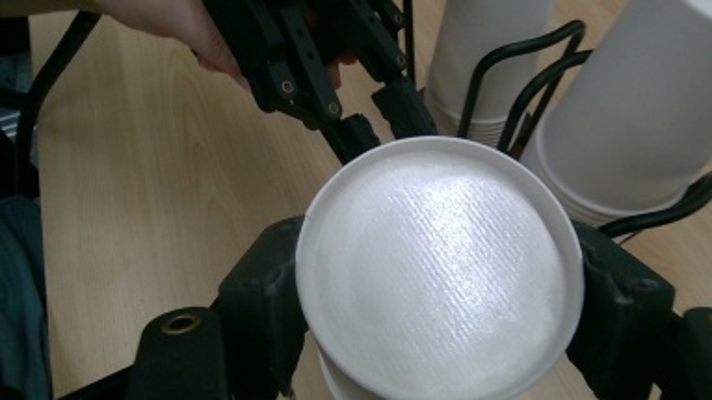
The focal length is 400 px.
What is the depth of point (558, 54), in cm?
37.2
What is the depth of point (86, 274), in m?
0.289
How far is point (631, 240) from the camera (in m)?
0.295
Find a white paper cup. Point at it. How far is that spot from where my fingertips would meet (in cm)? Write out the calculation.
Where the fingertips would meet: at (424, 254), depth ≈ 11.2 cm
White paper cup: at (439, 268), depth ≈ 8.4 cm
Ahead = object depth − fingertip depth = 8.4 − 11.2 = -2.8 cm
Right of the fingertips ≈ 0.1 cm
Down from the fingertips ≈ 0.1 cm
Distance = √(ahead² + right² + down²) = √((-2.8)² + 0.1² + 0.1²) = 2.8 cm
